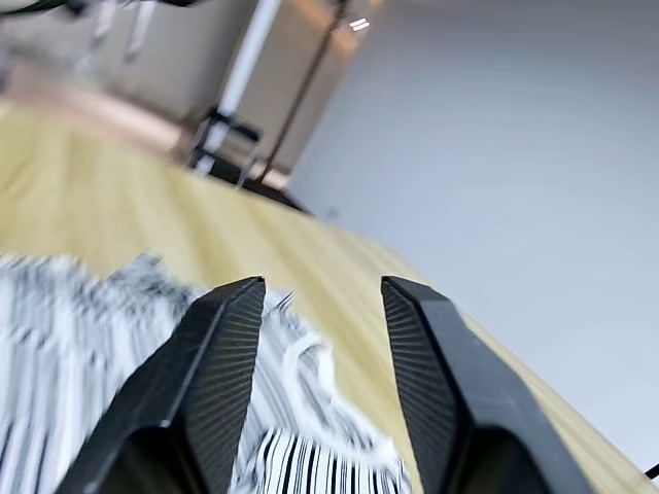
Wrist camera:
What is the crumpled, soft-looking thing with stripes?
A piece of striped fabric

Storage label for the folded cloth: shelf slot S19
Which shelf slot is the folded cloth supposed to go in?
The folded cloth should go in shelf slot S19.

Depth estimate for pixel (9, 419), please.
about 17.4 cm

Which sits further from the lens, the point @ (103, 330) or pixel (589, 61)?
pixel (589, 61)

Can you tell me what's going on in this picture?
A gripper with two dark ridged fingers reaches toward crumpled striped fabric lying on a pale wooden surface, with a plain wall to the right.

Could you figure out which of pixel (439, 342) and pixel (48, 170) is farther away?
pixel (48, 170)

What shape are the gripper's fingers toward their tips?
They taper, getting narrower toward their tips.

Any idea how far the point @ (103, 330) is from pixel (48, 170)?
about 34.7 cm

